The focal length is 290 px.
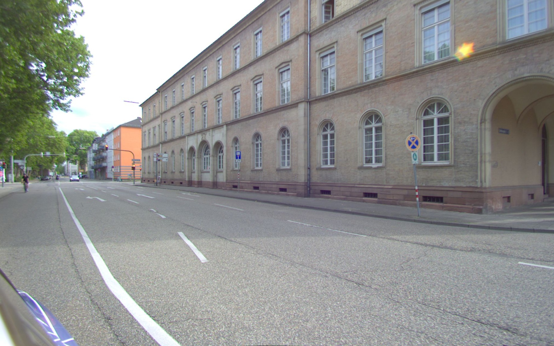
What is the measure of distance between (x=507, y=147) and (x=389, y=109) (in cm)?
495

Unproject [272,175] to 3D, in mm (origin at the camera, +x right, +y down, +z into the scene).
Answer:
(-18, 241, 20494)

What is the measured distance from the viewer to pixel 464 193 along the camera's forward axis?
11.2 m

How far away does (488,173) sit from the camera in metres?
10.7

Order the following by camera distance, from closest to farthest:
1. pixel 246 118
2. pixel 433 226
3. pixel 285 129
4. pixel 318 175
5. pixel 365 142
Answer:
pixel 433 226, pixel 365 142, pixel 318 175, pixel 285 129, pixel 246 118

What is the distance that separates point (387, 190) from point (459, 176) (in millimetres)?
3097

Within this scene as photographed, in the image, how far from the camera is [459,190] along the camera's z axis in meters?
11.3

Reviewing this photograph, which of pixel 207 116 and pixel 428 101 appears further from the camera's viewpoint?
pixel 207 116

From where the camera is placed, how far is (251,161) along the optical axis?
22.7 m

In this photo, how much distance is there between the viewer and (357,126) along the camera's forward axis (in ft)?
49.6

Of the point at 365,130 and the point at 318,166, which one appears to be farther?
the point at 318,166

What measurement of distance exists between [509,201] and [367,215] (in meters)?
6.36

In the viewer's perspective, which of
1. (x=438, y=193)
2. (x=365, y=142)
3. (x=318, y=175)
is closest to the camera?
(x=438, y=193)

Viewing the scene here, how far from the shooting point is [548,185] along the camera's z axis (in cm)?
1602

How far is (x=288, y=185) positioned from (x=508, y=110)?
38.4 feet

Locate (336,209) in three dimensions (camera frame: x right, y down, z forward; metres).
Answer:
(2.74, 1.59, 12.46)

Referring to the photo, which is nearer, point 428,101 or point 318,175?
point 428,101

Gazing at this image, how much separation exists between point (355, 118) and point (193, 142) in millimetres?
21477

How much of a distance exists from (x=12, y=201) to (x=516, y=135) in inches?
1082

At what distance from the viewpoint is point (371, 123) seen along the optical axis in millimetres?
15195

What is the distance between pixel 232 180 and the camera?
82.3 ft

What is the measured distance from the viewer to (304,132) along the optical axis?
17.8 metres

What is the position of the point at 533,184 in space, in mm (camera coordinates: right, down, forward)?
(12346, 565, 13643)
